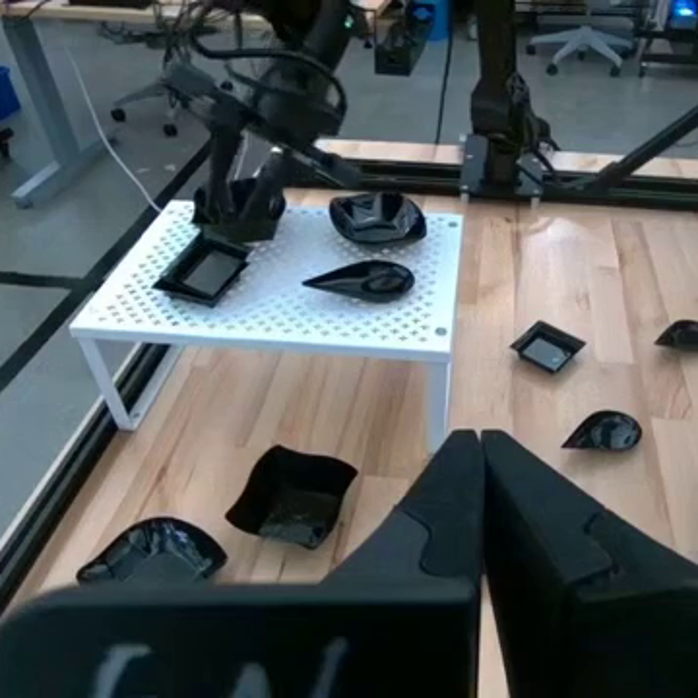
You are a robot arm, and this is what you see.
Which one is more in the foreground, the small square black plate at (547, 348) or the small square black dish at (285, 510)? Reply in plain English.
Between the small square black plate at (547, 348) and the small square black dish at (285, 510), the one more in the foreground is the small square black dish.
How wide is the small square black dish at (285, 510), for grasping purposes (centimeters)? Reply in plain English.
The width of the small square black dish at (285, 510) is 8.2 cm.
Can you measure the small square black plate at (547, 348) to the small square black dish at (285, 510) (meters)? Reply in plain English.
The real-world distance between the small square black plate at (547, 348) and the small square black dish at (285, 510) is approximately 0.334 m.
